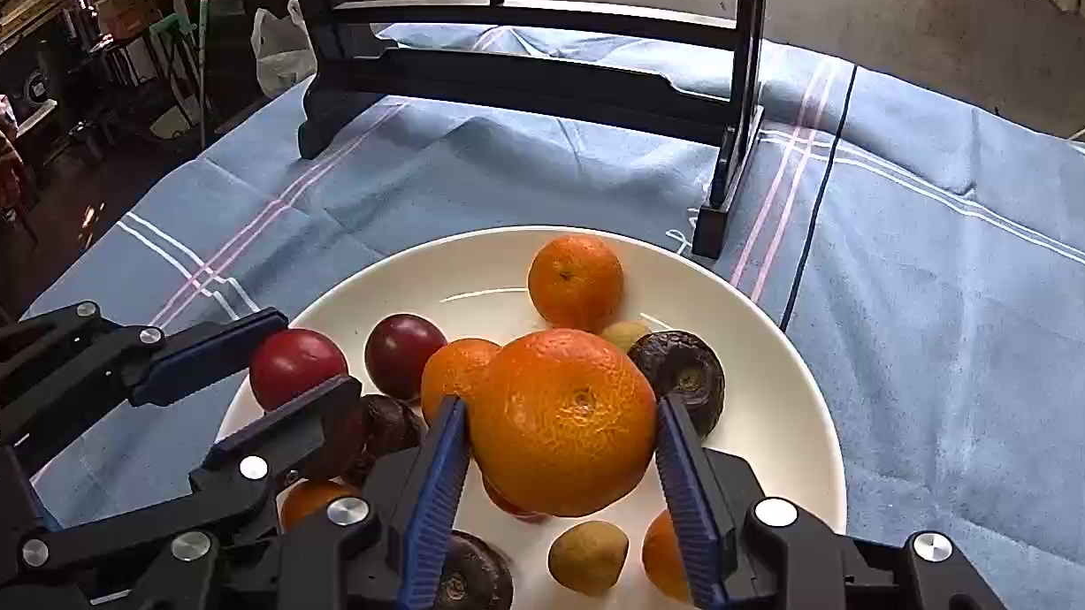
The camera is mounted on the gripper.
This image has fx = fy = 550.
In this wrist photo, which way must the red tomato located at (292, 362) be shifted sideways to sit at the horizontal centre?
right
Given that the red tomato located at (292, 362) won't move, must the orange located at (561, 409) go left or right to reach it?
left
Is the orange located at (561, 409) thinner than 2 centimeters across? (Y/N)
N
